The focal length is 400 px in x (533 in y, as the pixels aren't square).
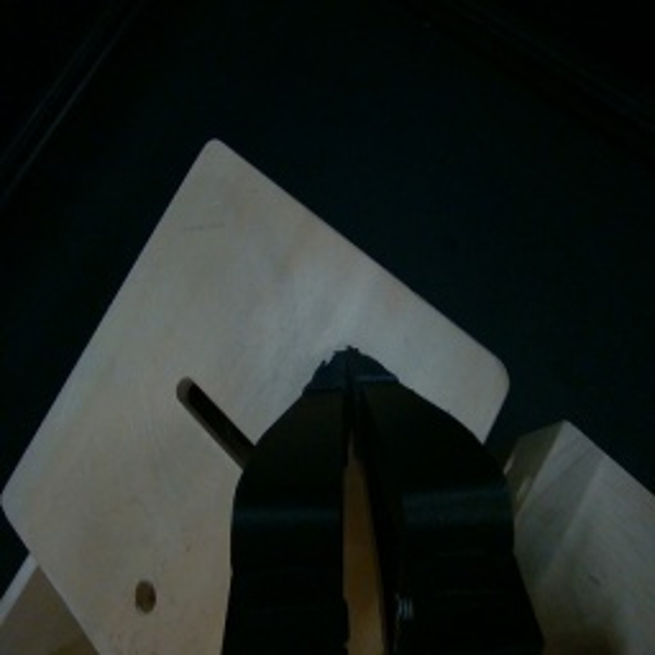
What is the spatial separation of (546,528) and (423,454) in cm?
7.3

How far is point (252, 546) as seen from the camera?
70 millimetres

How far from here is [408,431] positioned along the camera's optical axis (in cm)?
9.1

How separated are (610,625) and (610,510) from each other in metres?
0.025

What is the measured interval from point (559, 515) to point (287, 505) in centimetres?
10.1

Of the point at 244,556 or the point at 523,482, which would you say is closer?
the point at 244,556

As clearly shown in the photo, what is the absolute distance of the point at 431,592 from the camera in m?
0.069

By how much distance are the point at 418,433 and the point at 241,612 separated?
45 millimetres

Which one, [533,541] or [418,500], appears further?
[533,541]

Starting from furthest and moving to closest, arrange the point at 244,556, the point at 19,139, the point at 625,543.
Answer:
the point at 19,139, the point at 625,543, the point at 244,556

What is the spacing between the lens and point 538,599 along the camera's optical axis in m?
0.122

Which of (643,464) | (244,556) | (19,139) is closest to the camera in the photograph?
(244,556)

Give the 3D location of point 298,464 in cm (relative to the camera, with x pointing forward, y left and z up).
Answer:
(8.1, 0.6, -2.0)

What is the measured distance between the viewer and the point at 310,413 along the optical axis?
100 millimetres

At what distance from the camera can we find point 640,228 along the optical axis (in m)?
0.277

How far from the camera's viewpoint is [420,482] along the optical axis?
0.245ft

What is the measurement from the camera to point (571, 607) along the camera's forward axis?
121 mm

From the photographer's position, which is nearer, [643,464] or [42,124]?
[643,464]

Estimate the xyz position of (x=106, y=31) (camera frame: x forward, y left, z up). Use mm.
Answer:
(429, 238, 240)

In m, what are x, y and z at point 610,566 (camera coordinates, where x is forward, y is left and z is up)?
(0.121, -0.086, -0.054)

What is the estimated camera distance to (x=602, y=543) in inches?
4.84

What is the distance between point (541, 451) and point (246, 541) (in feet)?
0.372

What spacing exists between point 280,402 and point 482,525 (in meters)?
0.099
